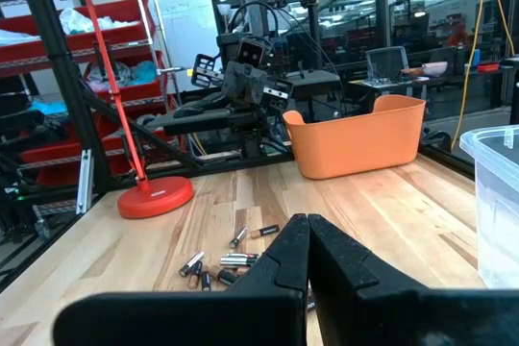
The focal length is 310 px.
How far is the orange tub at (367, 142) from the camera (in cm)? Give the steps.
Actual size ≈ 24.4 cm
Edges: (293, 147), (420, 126)
Size in pixels = √((420 − 293)² + (147 − 126)²) = 129 px
Depth = focal length × actual size / size in pixels = 310 × 24.4 / 129 = 58.6 cm
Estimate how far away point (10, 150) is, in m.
2.26
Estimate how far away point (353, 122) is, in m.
0.56
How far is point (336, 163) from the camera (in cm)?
59.4
